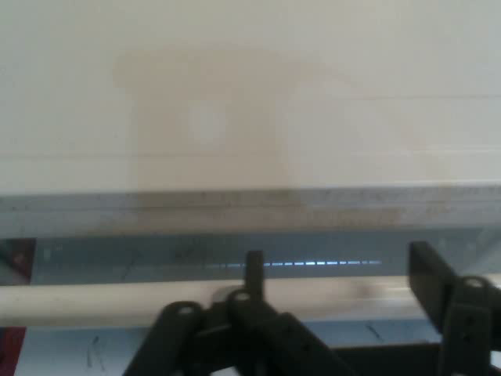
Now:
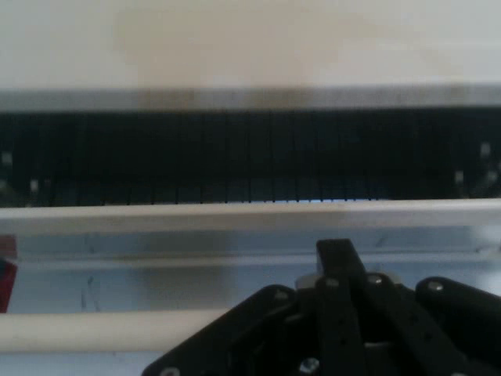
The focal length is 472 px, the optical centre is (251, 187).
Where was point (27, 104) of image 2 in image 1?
[63, 205]
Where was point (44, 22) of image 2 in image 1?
[78, 135]
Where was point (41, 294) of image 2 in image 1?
[50, 354]
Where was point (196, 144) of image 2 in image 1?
hidden
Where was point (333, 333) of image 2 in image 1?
on the gripper
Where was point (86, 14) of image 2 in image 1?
[114, 128]
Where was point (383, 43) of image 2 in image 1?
[362, 152]
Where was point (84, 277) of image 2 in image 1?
[90, 337]
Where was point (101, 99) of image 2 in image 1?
[126, 200]
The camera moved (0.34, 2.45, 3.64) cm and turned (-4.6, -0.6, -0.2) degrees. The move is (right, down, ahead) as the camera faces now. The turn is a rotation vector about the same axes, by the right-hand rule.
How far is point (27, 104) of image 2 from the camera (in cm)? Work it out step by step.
In image 1: (63, 205)
Lens distortion: small
Without the rotation = (63, 205) rotated by (4.6, 0.6, 0.2) degrees = (69, 166)
Parallax in y = 166 − 104 = 62 px
Pixels from centre = 166 − 187 = -21 px
Depth = (focal length × move down − pixels from centre × move ahead) ÷ parallax = (472 × 2.45 − (-21) × 3.64) ÷ 62 = (1156.4 − (-76.44)) ÷ 62 = 1232.84 ÷ 62 = 19.9 cm
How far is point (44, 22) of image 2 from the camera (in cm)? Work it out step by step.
In image 1: (78, 135)
Lens distortion: small
Without the rotation = (78, 135) rotated by (4.6, 0.6, 0.2) degrees = (82, 96)
Parallax in y = 96 − 22 = 74 px
Pixels from centre = 96 − 187 = -91 px
Depth = (focal length × move down − pixels from centre × move ahead) ÷ parallax = (472 × 2.45 − (-91) × 3.64) ÷ 74 = (1156.4 − (-331.24)) ÷ 74 = 1487.64 ÷ 74 = 20.1 cm
